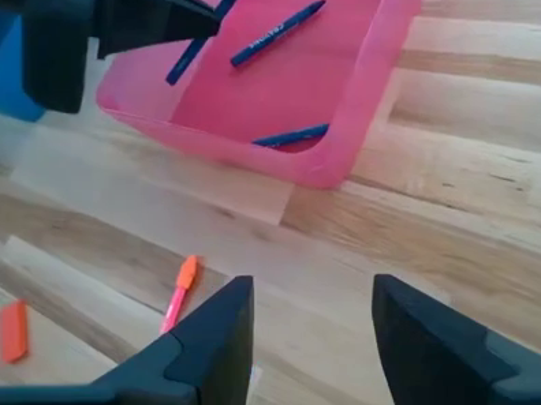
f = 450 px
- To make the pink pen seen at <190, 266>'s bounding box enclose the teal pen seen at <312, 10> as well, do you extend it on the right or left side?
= right
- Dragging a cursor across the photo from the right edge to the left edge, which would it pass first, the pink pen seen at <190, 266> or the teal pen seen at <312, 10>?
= the teal pen
